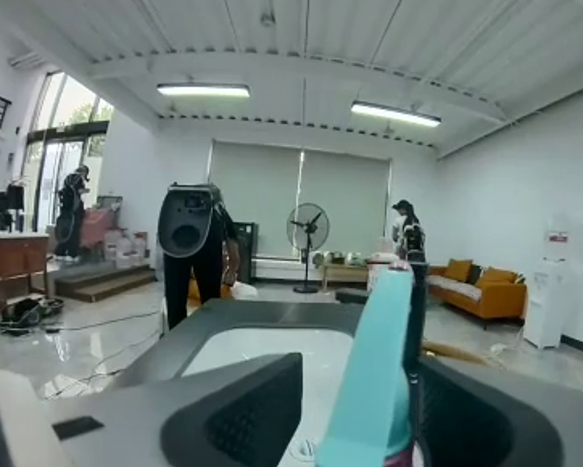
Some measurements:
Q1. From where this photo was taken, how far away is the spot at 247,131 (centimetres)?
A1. ~436.4 cm.

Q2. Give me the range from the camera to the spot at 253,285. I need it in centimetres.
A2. ~406.6 cm.

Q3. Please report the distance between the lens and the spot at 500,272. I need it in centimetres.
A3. ~225.8 cm.

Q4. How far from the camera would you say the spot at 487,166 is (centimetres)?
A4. ~267.4 cm.

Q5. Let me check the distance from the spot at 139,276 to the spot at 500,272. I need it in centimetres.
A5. ~507.8 cm.

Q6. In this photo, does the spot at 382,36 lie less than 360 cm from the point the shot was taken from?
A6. Yes.

